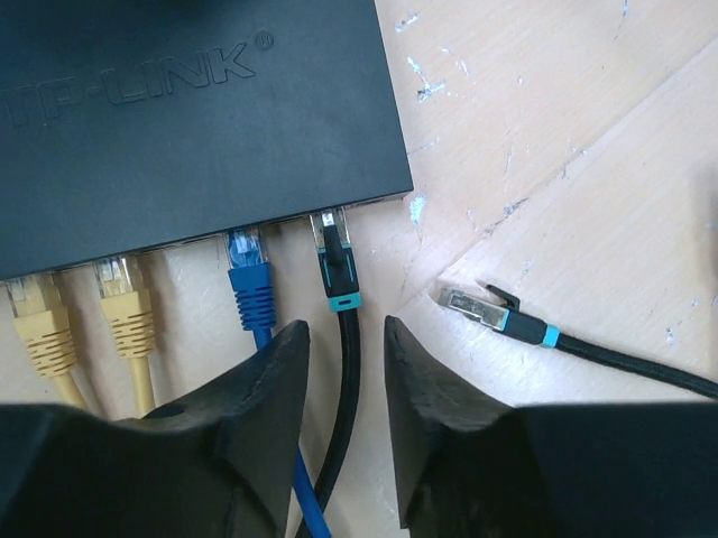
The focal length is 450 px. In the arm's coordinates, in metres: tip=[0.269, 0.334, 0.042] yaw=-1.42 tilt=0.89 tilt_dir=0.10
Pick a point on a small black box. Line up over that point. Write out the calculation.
Small black box: pixel (163, 122)
Going straight down, the gripper lands at: (345, 328)
Gap right in the image: about -0.054 m
Gap up in the image: about 0.065 m
Image right, in the arm's axes = (cos(yaw), sin(yaw)) = (cos(-1.42), sin(-1.42)) = (0.150, -0.989)
Image up, in the arm's axes = (-sin(yaw), cos(yaw)) = (0.989, 0.150)
Move = gap right * image right + gap up * image up = -0.054 * (0.150, -0.989) + 0.065 * (0.989, 0.150) = (0.056, 0.063) m
New position = tip + move = (0.269, 0.334) + (0.056, 0.063) = (0.325, 0.397) m
Length of the move = sqrt(0.056^2 + 0.063^2) = 0.084 m
Lined up to begin with (within 0.02 m)? 0.084 >= 0.02, so no
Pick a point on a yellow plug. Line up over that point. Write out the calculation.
Yellow plug: pixel (40, 314)
Going straight down, the gripper lands at: (345, 328)
Gap right in the image: about -0.098 m
Gap up in the image: about 0.007 m
Image right, in the arm's axes = (cos(yaw), sin(yaw)) = (cos(-1.42), sin(-1.42)) = (0.150, -0.989)
Image up, in the arm's axes = (-sin(yaw), cos(yaw)) = (0.989, 0.150)
Move = gap right * image right + gap up * image up = -0.098 * (0.150, -0.989) + 0.007 * (0.989, 0.150) = (-0.008, 0.098) m
New position = tip + move = (0.269, 0.334) + (-0.008, 0.098) = (0.261, 0.432) m
Length of the move = sqrt((-0.008)^2 + 0.098^2) = 0.098 m
Lined up to begin with (within 0.02 m)? 0.098 >= 0.02, so no
